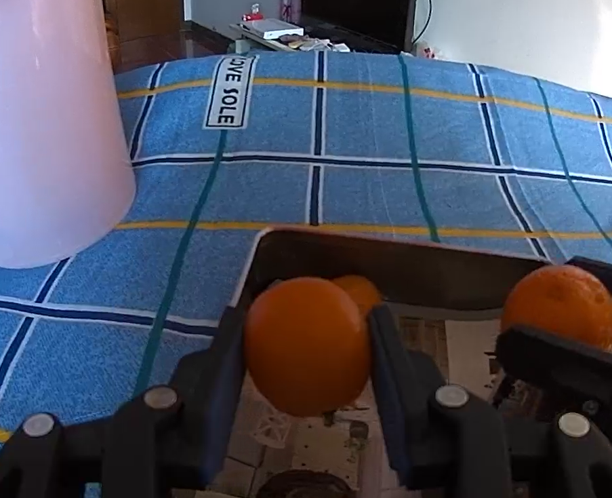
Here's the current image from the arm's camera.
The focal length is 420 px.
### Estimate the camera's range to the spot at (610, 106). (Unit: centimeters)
36.0 centimeters

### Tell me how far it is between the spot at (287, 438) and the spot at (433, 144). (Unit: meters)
0.263 meters

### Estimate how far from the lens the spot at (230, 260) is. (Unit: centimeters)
23.6 centimeters

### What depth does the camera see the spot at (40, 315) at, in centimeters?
19.4 centimeters

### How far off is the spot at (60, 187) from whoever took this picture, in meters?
0.211 meters

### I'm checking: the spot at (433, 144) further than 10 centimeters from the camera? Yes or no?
yes

